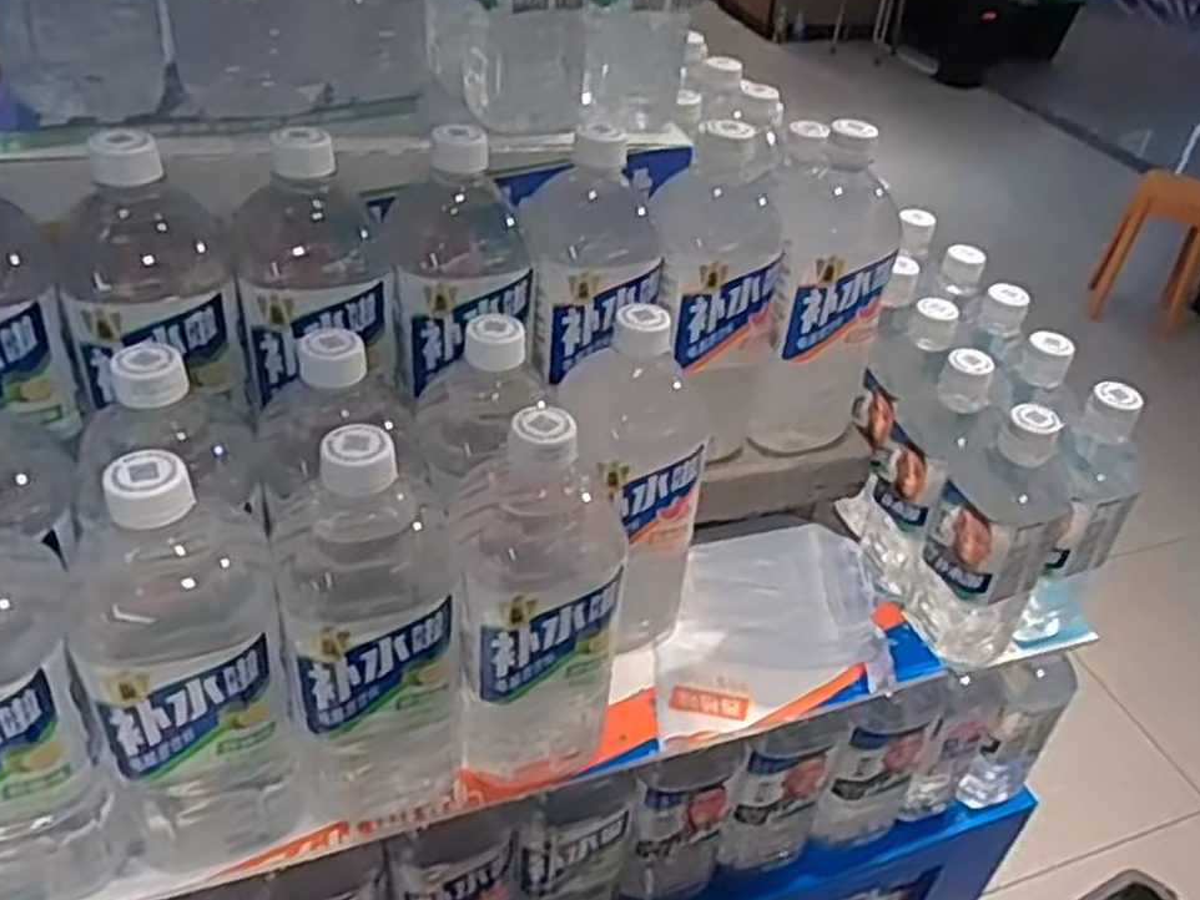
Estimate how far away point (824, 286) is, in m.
0.63
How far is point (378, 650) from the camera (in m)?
0.44
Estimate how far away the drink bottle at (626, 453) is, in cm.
58.4
